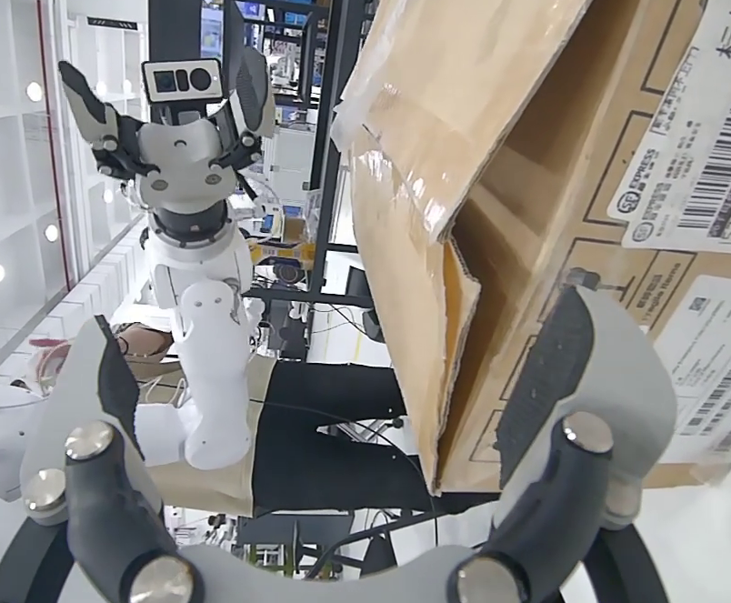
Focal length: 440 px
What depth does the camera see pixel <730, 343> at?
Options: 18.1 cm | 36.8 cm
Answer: 18.1 cm
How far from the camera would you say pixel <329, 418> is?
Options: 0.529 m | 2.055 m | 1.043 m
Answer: 1.043 m
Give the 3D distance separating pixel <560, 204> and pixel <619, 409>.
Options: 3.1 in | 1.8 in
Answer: 3.1 in
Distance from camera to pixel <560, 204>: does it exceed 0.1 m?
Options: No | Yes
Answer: Yes
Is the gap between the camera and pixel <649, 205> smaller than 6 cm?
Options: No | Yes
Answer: No
